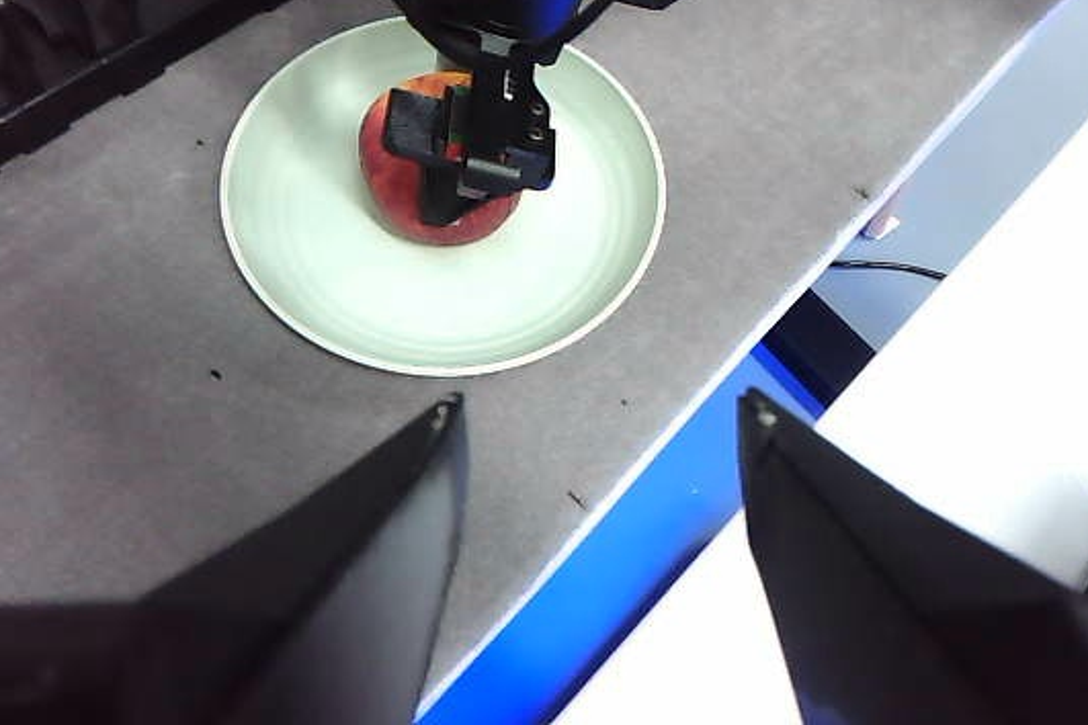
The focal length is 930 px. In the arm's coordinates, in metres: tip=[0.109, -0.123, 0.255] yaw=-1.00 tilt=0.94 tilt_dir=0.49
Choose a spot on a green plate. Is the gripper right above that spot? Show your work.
Green plate: at (304, 275)
Where the gripper would land: (530, 685)
Error right in the picture ≈ -0.106 m
Error up in the picture ≈ 0.159 m
Picture right, in the arm's axes = (cos(yaw), sin(yaw)) = (cos(-1.00), sin(-1.00)) = (0.540, -0.841)
Picture up, in the arm's axes = (-sin(yaw), cos(yaw)) = (0.841, 0.540)
Move = error right × picture right + error up × picture up = -0.106 × (0.540, -0.841) + 0.159 × (0.841, 0.540) = (0.076, 0.175) m
Goal = tip + move = (0.109, -0.123) + (0.076, 0.175) = (0.185, 0.052) m
Length of the move = √(0.076² + 0.175²) = 0.191 m
Lined up (within 0.02 m)? 0.191 ≥ 0.02, so no
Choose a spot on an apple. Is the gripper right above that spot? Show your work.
Apple: at (414, 181)
Where the gripper would land: (530, 685)
Error right in the picture ≈ -0.058 m
Error up in the picture ≈ 0.183 m
Picture right, in the arm's axes = (cos(yaw), sin(yaw)) = (cos(-1.00), sin(-1.00)) = (0.540, -0.841)
Picture up, in the arm's axes = (-sin(yaw), cos(yaw)) = (0.841, 0.540)
Move = error right × picture right + error up × picture up = -0.058 × (0.540, -0.841) + 0.183 × (0.841, 0.540) = (0.123, 0.148) m
Goal = tip + move = (0.109, -0.123) + (0.123, 0.148) = (0.232, 0.025) m
Length of the move = √(0.123² + 0.148²) = 0.192 m
Lined up (within 0.02 m)? 0.192 ≥ 0.02, so no
